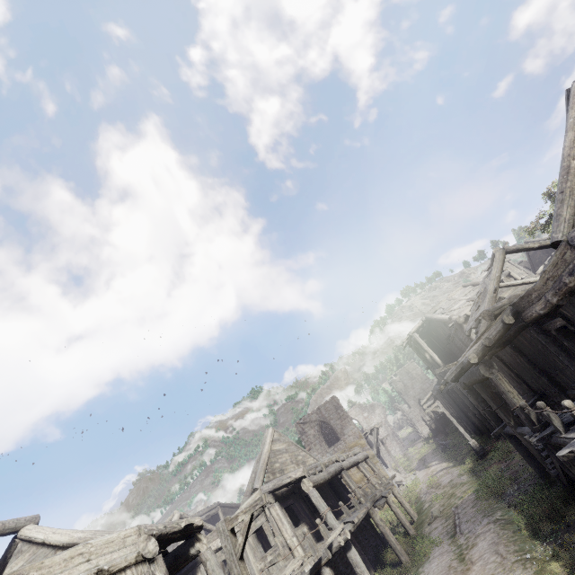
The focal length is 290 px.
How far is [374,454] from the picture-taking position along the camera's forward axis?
98.6 ft

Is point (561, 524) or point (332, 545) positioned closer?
point (561, 524)

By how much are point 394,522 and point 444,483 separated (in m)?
5.50

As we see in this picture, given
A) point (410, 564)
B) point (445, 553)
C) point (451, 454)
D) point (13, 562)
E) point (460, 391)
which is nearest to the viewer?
point (13, 562)

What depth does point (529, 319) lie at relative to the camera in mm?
9422

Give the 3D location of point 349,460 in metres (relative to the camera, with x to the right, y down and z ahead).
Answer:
(4.08, 11.30, 18.78)

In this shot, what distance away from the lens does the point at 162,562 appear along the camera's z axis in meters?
7.70

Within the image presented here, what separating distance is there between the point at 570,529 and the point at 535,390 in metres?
5.74

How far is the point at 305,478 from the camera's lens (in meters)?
13.3

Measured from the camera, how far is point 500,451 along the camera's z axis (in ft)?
62.7

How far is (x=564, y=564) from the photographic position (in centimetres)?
687

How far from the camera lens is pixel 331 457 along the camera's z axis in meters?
17.1

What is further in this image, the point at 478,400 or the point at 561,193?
the point at 478,400

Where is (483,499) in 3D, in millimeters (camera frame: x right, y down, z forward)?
(9533, 10318, 13961)

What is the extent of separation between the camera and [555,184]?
17.8 meters

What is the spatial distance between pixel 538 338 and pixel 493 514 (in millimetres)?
7938

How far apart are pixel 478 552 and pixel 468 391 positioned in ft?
19.1

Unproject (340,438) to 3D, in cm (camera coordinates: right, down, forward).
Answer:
(588, 1665, 3162)

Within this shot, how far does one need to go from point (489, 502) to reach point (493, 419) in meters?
4.05

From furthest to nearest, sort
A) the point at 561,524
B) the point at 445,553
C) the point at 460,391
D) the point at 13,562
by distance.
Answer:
the point at 460,391, the point at 445,553, the point at 13,562, the point at 561,524

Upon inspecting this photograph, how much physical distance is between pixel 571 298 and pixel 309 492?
12.1 m

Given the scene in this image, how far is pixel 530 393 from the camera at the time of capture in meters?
13.2

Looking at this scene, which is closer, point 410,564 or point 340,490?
point 410,564
